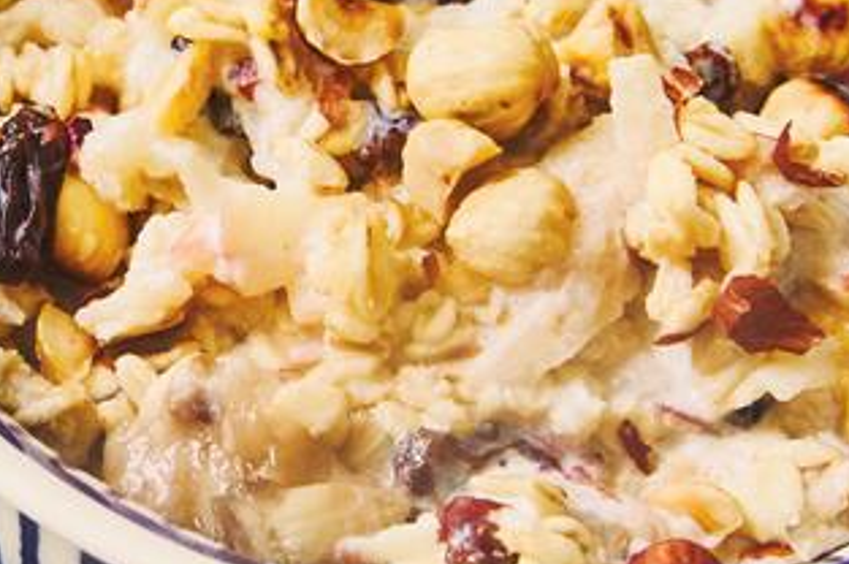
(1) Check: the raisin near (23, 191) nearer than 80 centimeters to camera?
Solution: yep
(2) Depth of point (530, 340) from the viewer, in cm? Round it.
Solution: 38
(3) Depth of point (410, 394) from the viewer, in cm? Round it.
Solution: 38
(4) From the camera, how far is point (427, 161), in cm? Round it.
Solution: 38
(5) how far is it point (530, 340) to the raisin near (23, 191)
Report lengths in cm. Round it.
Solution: 6
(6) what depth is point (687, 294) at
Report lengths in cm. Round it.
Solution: 38
